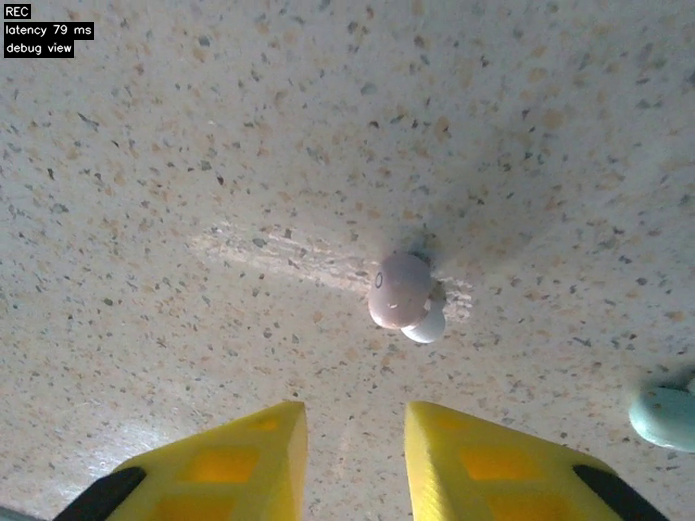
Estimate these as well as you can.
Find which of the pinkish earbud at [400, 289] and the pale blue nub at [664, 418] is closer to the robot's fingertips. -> The pinkish earbud.
